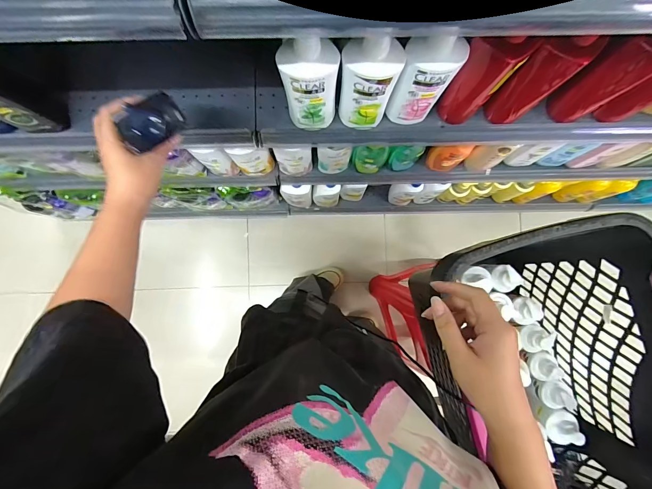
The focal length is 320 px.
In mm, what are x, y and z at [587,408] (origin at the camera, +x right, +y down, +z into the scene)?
(588, 369, 731)

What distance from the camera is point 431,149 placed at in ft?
2.910

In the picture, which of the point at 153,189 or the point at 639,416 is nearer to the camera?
the point at 153,189

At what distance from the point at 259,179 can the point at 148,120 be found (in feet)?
1.892

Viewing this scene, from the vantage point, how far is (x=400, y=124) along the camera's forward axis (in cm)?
64.5

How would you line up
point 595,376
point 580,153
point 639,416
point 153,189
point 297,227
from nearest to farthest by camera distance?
point 153,189
point 639,416
point 595,376
point 580,153
point 297,227

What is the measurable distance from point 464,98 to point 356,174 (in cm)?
42.8

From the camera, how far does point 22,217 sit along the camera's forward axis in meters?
1.513

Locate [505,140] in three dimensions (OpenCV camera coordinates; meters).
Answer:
(0.422, -0.243, 0.762)

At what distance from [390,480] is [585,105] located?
0.671 metres

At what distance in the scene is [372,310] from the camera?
4.546 feet

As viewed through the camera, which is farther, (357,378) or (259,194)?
(259,194)

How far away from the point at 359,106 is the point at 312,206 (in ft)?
2.352

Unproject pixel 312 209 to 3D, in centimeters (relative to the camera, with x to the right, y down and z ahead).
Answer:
(-5.3, -13.6, 127.0)

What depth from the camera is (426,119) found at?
0.642 m

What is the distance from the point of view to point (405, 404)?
345mm

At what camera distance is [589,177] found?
3.329 feet

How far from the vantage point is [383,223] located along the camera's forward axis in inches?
55.52

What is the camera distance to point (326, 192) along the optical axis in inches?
43.16

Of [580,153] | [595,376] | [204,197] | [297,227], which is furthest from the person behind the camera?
[297,227]

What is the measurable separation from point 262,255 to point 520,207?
1.067 meters

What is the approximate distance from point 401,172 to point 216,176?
0.554m

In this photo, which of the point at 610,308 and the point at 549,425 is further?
the point at 549,425
